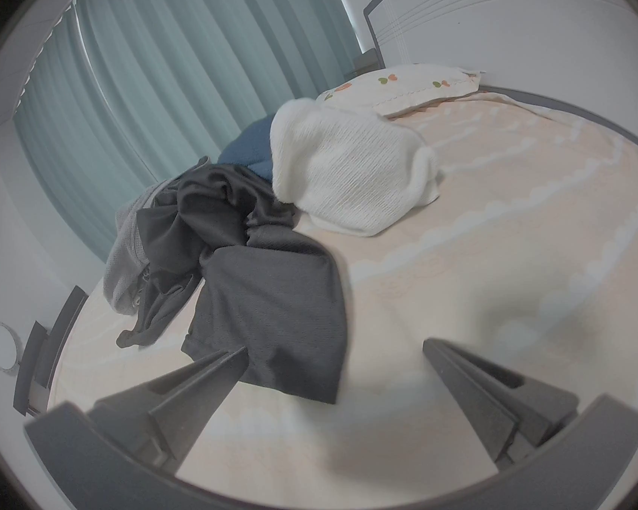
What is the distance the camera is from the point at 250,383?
0.100 meters

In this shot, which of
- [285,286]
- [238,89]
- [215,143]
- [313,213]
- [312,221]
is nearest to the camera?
[285,286]

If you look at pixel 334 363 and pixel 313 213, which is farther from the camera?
pixel 313 213

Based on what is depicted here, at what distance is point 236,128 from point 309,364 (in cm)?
140.8

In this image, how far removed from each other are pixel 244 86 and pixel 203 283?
51.04 inches

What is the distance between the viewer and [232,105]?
963 millimetres

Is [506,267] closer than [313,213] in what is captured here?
Yes

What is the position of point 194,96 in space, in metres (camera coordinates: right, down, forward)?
(-0.799, -0.979, 0.875)

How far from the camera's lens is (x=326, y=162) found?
12.5 cm

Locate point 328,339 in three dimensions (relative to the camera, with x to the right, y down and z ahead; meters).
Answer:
(0.004, 0.043, 0.094)

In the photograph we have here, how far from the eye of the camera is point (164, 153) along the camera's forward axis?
3.520ft

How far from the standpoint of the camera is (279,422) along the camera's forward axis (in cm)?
8.0

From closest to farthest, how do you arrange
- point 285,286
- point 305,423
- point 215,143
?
point 305,423, point 285,286, point 215,143

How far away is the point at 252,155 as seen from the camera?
0.645 feet

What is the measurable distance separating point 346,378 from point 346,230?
10.6cm

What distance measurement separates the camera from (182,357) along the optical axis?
0.452 ft

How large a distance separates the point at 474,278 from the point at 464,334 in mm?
33

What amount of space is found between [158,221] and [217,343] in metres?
0.162

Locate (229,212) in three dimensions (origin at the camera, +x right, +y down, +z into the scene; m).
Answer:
(-0.089, -0.041, 0.182)

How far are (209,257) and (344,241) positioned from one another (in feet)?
0.456

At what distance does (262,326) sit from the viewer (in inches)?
4.38

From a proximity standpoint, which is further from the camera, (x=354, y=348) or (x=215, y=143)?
(x=215, y=143)

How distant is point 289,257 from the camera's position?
5.20 inches
